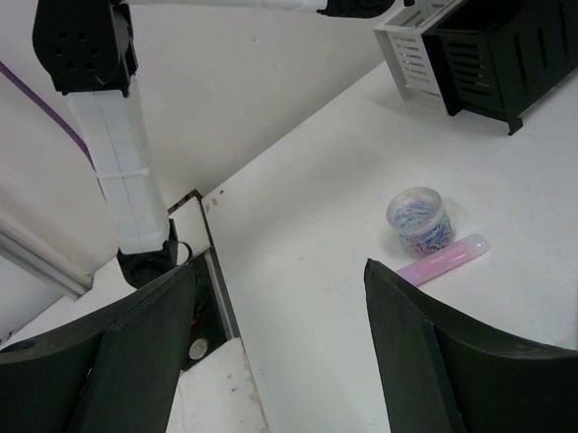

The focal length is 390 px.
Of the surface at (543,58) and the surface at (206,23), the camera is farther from the surface at (206,23).
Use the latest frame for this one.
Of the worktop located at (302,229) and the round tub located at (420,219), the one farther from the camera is the worktop.
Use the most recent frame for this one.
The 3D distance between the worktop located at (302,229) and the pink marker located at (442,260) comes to 0.220m.
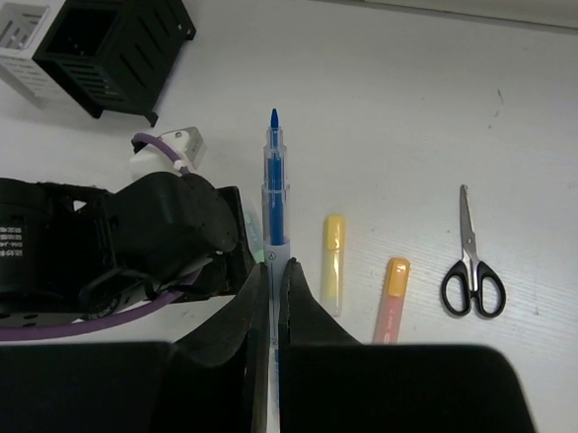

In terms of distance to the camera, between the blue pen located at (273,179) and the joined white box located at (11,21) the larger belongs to the joined white box.
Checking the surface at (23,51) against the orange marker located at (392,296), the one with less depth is the orange marker located at (392,296).
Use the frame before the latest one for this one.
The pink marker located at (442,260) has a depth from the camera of 0.387m.
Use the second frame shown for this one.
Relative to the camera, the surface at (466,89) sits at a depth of 0.514m.
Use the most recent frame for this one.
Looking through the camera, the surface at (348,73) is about 0.554m away.
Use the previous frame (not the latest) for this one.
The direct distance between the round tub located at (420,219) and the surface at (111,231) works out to 0.650m.
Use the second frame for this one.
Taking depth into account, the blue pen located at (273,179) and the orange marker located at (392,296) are 0.326m apart.
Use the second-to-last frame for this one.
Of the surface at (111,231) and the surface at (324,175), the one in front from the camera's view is the surface at (324,175).
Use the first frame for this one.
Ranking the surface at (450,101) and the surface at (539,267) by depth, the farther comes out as the surface at (450,101).
